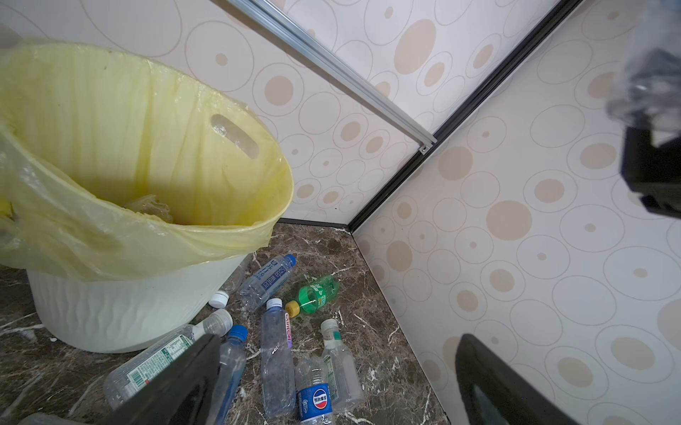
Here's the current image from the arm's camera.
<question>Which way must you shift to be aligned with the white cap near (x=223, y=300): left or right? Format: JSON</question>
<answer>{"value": "left"}</answer>
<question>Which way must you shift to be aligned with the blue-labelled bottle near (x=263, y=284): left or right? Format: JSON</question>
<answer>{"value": "left"}</answer>
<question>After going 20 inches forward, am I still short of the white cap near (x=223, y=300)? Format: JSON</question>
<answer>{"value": false}</answer>
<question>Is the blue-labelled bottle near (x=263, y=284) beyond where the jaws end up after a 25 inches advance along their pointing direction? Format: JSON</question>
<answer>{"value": false}</answer>
